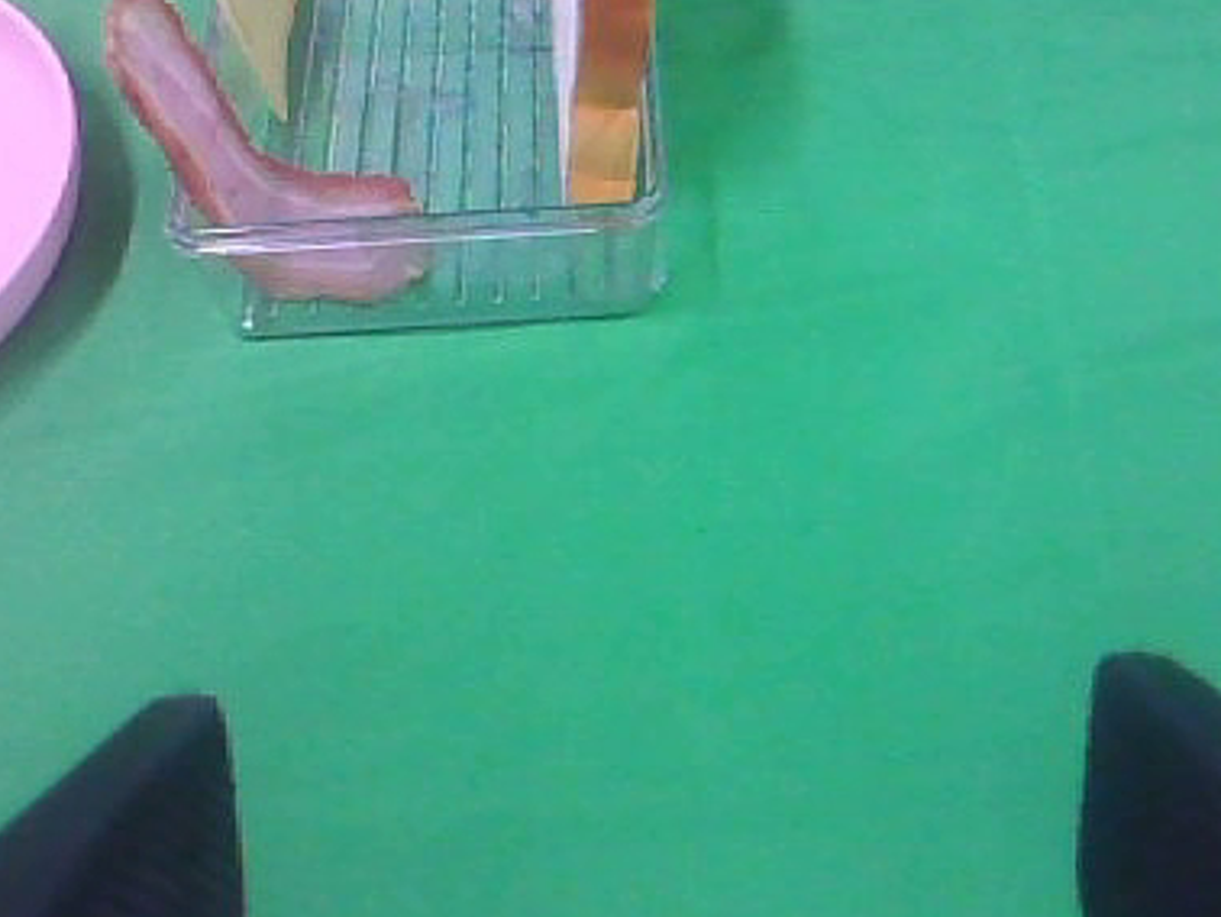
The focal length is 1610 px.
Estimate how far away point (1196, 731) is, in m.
0.103
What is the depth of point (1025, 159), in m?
0.493
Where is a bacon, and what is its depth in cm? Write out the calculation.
Pixel: (237, 185)
Edge pixels: (108, 57), (400, 286)
Span in the image = √((400 - 108)² + (286 - 57)²) = 371 px
True span ≈ 9.7 cm
Depth = focal length × true span / span in the image = 1610 × 9.7 / 371 = 42.1 cm
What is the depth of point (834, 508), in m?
0.418
